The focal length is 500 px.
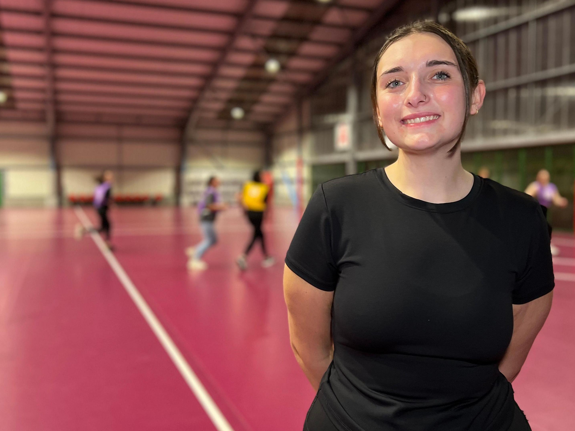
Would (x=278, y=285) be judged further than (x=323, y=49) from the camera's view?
No

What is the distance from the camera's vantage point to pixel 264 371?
168 inches

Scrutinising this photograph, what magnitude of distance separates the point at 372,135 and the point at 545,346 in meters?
21.2

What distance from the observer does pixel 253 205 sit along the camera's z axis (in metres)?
9.36

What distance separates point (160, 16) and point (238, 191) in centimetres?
1652

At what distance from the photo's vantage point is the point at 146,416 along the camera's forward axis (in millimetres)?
3408

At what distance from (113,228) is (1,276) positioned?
9.39 metres

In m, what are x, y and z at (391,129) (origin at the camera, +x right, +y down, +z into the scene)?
(0.29, -0.24, 1.41)

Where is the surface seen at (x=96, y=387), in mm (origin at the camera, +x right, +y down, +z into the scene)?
(-1484, 1339, 3885)

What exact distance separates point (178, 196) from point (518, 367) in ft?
115

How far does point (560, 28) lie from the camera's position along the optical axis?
1564cm

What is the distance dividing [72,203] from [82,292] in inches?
1146

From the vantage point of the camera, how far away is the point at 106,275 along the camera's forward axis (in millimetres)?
8778

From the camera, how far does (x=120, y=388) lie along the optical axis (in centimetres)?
387

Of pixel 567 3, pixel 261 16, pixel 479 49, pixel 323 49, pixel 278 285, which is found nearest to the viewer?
pixel 278 285

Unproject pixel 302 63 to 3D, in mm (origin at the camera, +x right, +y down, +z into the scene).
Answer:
(821, -8505, 27999)

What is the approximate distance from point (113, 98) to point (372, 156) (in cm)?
1600

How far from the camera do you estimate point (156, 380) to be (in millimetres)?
4021

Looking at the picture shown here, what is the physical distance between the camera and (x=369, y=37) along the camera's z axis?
966 inches

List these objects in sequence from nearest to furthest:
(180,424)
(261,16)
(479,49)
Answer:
(180,424), (479,49), (261,16)

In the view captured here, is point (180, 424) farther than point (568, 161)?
No

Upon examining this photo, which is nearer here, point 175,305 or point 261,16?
point 175,305

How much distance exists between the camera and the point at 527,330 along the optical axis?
154 centimetres
